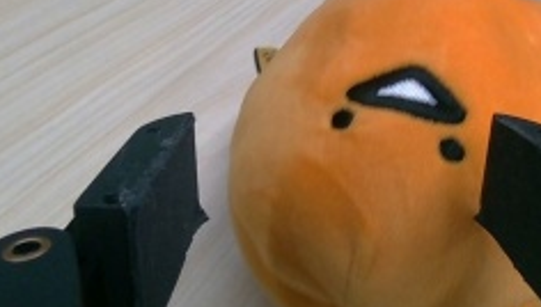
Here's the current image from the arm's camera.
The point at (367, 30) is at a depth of 120 mm.
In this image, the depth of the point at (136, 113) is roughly 247 mm.
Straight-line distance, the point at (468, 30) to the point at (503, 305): 68 mm.
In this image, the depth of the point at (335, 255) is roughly 112 mm.
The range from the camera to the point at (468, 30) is 126 mm.
